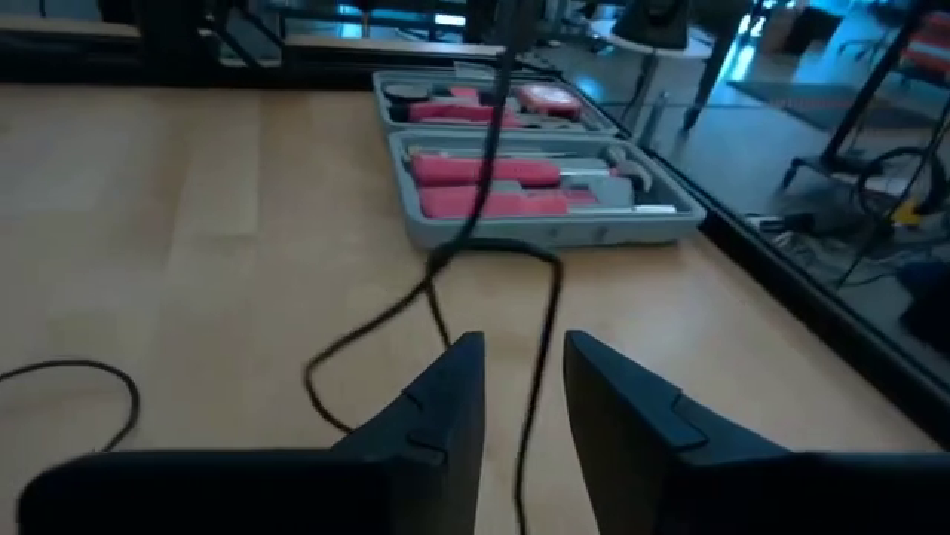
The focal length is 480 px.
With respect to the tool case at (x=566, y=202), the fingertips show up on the left side of the frame.
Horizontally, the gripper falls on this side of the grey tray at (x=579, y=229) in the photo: left
